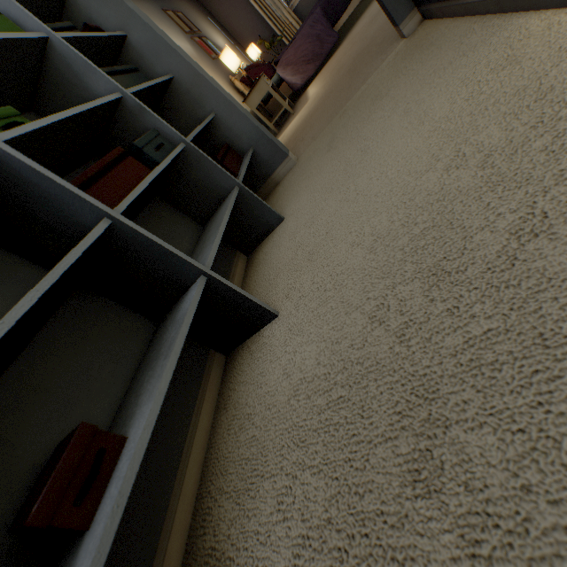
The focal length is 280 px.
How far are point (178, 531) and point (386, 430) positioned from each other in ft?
2.27

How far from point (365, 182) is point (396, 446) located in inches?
35.1

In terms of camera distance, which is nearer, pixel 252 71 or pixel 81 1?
pixel 81 1

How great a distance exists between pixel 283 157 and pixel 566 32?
1534mm

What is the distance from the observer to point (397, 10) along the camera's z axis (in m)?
1.51

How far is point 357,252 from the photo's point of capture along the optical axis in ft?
2.86

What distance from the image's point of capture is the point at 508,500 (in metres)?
0.35

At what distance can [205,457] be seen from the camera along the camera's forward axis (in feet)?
3.05

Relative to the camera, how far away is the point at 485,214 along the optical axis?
0.59 meters

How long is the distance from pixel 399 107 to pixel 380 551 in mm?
1416

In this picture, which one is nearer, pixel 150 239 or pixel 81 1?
pixel 150 239

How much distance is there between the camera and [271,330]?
1035 millimetres

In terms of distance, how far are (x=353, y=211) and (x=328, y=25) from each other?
138 inches

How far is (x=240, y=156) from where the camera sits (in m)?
1.96

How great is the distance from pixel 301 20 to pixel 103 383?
7.86m

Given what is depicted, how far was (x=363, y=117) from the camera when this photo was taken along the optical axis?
1464 mm

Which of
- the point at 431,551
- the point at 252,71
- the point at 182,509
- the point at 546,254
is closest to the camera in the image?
the point at 431,551

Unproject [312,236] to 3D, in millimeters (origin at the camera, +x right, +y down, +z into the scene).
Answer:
(121, -195, 1187)

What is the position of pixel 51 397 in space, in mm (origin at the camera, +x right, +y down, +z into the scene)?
(-623, 306, 762)

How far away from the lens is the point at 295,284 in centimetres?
108

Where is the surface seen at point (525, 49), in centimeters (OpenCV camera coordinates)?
(65, -63, 76)

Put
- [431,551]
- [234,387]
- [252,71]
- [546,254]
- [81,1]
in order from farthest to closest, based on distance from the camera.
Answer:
[252,71] > [81,1] > [234,387] > [546,254] > [431,551]
